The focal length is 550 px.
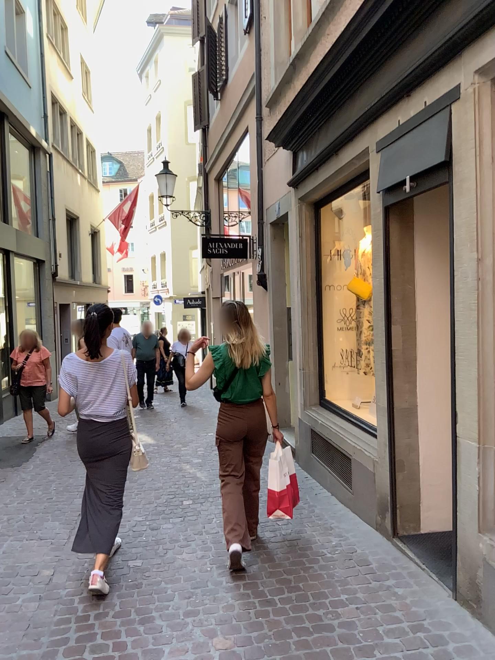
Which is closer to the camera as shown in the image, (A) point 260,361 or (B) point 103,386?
(B) point 103,386

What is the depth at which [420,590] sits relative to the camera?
2857mm

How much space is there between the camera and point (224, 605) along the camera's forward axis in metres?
2.86

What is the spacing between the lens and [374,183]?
3506 millimetres

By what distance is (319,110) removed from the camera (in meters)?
4.29

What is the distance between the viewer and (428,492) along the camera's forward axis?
3.55m

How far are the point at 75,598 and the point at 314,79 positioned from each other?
3750 millimetres

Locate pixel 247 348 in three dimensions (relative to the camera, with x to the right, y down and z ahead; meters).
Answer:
(-0.01, 0.13, 3.44)

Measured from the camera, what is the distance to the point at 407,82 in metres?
3.00

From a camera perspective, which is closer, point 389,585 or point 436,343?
point 389,585

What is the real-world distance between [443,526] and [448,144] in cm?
237

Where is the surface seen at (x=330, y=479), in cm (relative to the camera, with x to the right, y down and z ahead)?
(71, 131, 477)

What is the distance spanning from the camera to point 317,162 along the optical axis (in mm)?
4559

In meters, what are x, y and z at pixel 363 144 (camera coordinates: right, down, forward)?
(0.76, -1.21, 3.63)

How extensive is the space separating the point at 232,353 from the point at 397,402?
1131 millimetres

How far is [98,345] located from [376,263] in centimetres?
183

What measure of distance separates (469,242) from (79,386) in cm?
224

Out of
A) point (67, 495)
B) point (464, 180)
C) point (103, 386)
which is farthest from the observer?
point (67, 495)

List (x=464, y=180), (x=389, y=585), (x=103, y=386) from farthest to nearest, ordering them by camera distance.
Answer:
(x=103, y=386)
(x=389, y=585)
(x=464, y=180)

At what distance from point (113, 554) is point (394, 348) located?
7.35 ft

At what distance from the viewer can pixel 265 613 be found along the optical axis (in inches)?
108

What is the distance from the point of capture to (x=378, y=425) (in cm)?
368
